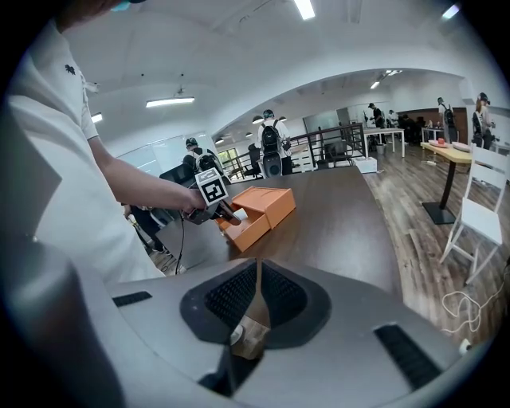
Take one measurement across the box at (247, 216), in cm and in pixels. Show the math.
True size ≈ 29.2 cm
Edges: (225, 234), (284, 189)
Apparent size = √((284 − 225)² + (234 − 189)²) = 74 px
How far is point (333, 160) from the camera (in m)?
2.489
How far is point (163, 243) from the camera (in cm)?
58.9
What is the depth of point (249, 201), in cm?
50.6
